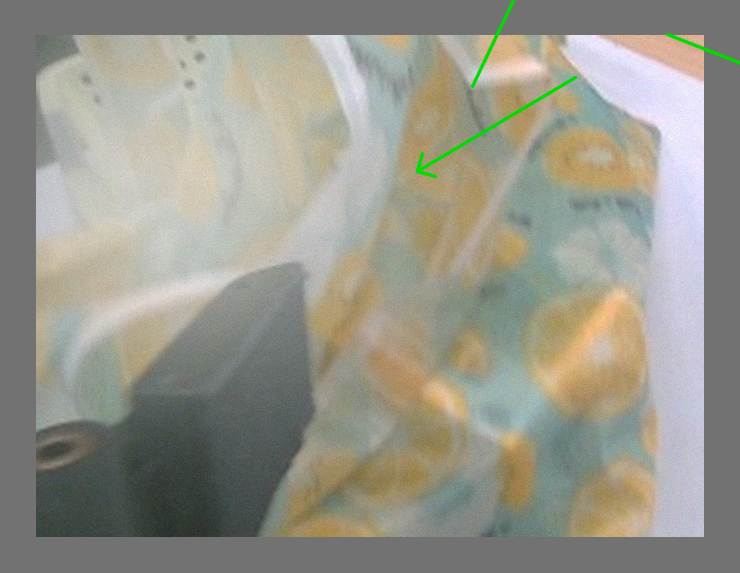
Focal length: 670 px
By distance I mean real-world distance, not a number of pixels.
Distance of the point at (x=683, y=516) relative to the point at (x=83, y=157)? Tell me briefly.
Straight line: 35.0 cm.
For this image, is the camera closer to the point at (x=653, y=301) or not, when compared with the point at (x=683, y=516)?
No.
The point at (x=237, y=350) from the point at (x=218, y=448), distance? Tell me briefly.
Around 1.1 cm.
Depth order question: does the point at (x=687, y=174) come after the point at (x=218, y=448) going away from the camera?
Yes.
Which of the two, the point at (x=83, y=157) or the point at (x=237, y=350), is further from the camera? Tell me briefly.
That would be the point at (x=83, y=157).
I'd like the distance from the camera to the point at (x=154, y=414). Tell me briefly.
7.2 cm, roughly.
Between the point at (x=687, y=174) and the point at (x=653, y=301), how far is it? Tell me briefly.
Estimated: 9.8 cm.
